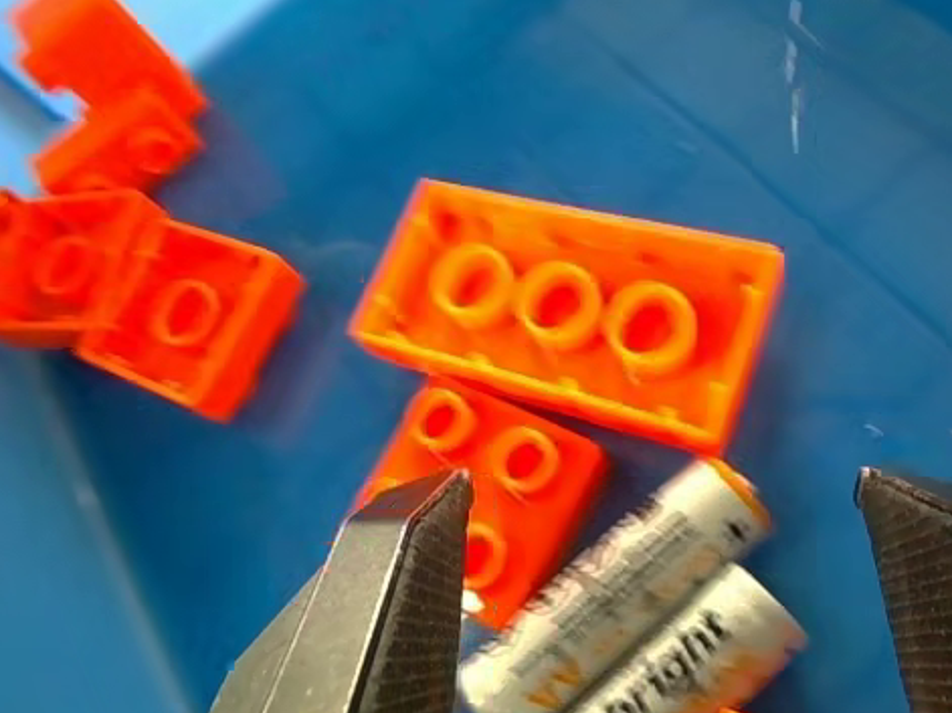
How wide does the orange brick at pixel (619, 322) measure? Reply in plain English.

Around 32 mm, I'd say.

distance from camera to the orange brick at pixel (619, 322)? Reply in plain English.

The camera is 124 mm from the orange brick at pixel (619, 322).

